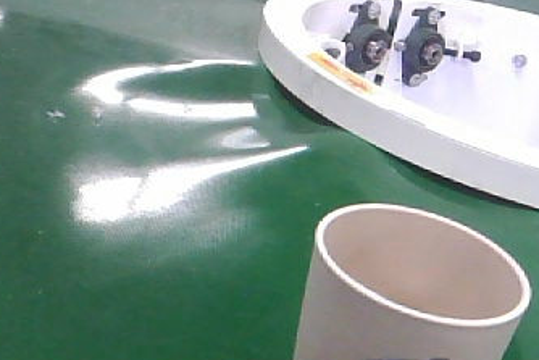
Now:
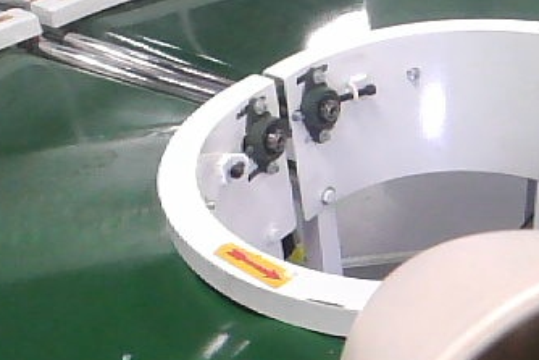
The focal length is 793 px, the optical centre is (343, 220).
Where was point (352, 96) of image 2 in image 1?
[456, 54]
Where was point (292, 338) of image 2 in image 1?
[358, 150]
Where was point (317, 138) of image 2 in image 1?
[407, 79]
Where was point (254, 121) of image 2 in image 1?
[362, 23]
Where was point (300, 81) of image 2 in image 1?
[416, 14]
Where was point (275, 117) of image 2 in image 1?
[382, 28]
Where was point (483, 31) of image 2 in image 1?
out of view
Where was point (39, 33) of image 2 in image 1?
out of view
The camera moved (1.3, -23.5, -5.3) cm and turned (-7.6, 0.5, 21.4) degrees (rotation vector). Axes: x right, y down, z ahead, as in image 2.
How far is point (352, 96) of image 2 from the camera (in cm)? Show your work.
Same point in image 1: (456, 54)
Lens distortion: small
Corrected for the turn = (456, 54) rotated by (7.6, -0.5, -21.4) degrees = (363, -87)
Parallax in y = -87 − 96 = -183 px
Pixels from centre = -87 − 220 = -307 px
Depth = (focal length × move down − pixels from centre × move ahead) / parallax = (793 × (-23.5) − (-307) × (-5.3)) / (-183) = (-18635.5 − 1627.1) / (-183) = -20262.6 / (-183) = 110.7 cm
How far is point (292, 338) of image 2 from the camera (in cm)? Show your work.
Same point in image 1: (358, 150)
Lens distortion: small
Corrected for the turn = (358, 150) rotated by (7.6, -0.5, -21.4) degrees = (305, 45)
Parallax in y = 45 − 338 = -293 px
Pixels from centre = 45 − 220 = -175 px
Depth = (focal length × move down − pixels from centre × move ahead) / parallax = (793 × (-23.5) − (-175) × (-5.3)) / (-293) = (-18635.5 − 927.5) / (-293) = -19563 / (-293) = 66.8 cm
